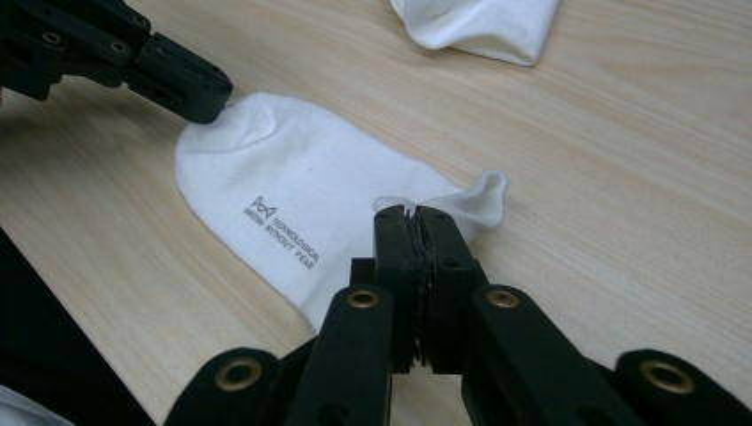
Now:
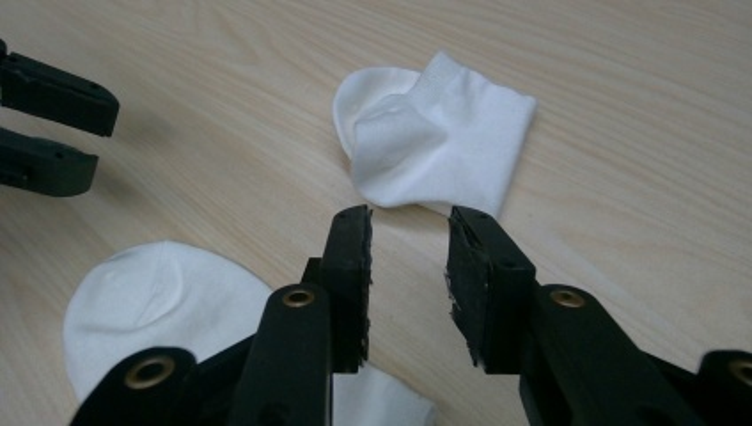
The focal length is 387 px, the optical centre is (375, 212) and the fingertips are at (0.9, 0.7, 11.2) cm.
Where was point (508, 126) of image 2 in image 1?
out of view
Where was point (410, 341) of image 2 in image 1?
[466, 151]
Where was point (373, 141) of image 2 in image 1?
out of view
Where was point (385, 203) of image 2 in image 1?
[435, 45]
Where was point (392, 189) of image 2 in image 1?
[441, 32]
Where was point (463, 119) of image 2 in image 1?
out of view
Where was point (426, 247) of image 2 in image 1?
[474, 83]
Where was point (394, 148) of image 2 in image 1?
out of view
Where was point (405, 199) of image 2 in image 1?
[453, 38]
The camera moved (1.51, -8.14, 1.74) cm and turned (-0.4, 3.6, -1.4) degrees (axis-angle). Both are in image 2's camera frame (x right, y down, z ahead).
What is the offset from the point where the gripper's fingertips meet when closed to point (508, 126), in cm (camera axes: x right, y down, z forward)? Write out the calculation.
In image 1: out of view, so can't triangulate
Estimated depth ~ 19.3 cm
Right of the camera = (x - centre x) * depth / focal length = (508 - 375) * 19.3 / 387 = 6.6 cm
Down from the camera = (y - centre y) * depth / focal length = (126 - 212) * 19.3 / 387 = -4.3 cm
Offset = (right, down, depth) - fingertips = (6.6, -4.3, 19.3) - (0.9, 0.7, 11.2) = (5.7, -5.0, 8.1) cm
Is that point where the fingertips would close? no
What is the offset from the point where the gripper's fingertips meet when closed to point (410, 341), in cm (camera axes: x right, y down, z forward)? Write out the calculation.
In image 1: (466, 151)
Lens distortion: small
Without the rotation = (466, 151) rotated by (0.4, -3.6, 1.4) degrees = (442, 151)
Disparity in y = 151 - 341 = -190 px
Pixels from centre = 151 - 212 = -61 px
Depth = (focal length * move down - pixels from centre * move ahead) / disparity = (387 * (-8.14) - (-61) * 1.74) / (-190) = (-3150.18 - (-106.14)) / (-190) = -3044.04 / (-190) = 16.0 cm
Right of the camera = (x - centre x) * depth / focal length = (410 - 375) * 16.0 / 387 = 1.4 cm
Down from the camera = (y - centre y) * depth / focal length = (341 - 212) * 16.0 / 387 = 5.3 cm
Offset = (right, down, depth) - fingertips = (1.4, 5.3, 16.0) - (0.9, 0.7, 11.2) = (0.5, 4.6, 4.8) cm
Is that point where the fingertips would close? no
